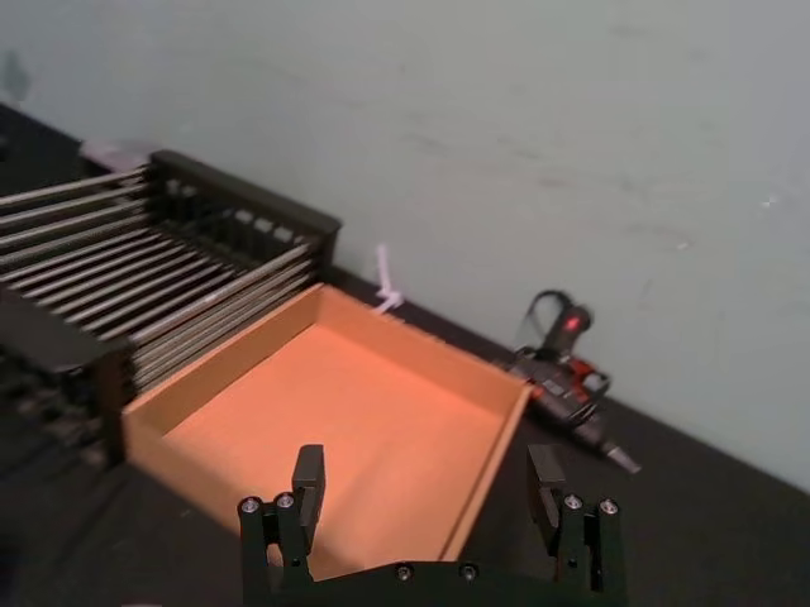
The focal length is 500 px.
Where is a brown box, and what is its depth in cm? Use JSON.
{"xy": [411, 417], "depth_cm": 38.1}
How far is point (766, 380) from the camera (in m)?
0.41
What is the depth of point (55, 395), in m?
0.30
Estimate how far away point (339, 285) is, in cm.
52.2
